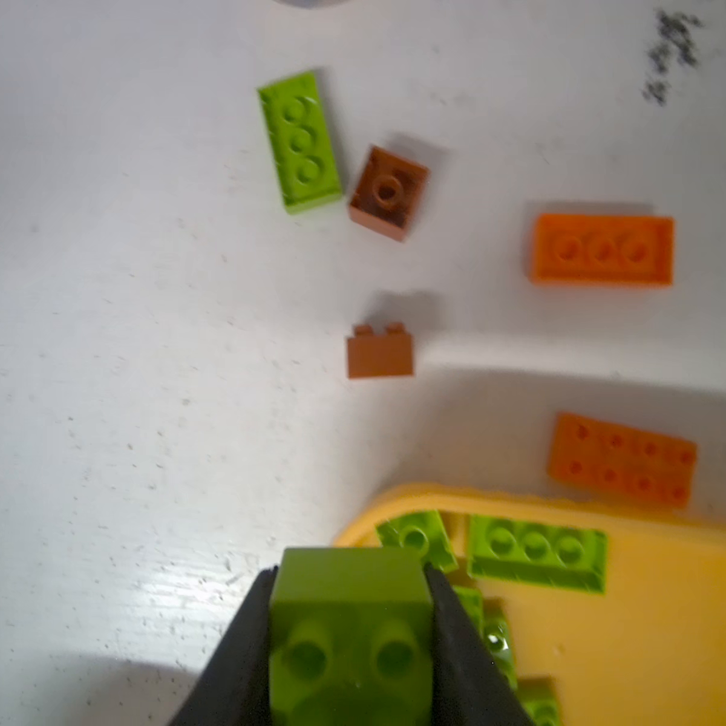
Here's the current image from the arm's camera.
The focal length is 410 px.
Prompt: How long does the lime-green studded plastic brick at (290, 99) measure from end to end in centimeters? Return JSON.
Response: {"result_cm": 6.6}

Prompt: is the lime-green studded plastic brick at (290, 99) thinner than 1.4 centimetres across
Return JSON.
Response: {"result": false}

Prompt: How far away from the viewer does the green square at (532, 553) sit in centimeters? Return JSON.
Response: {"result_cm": 20.1}

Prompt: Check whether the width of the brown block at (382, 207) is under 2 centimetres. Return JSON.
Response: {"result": false}

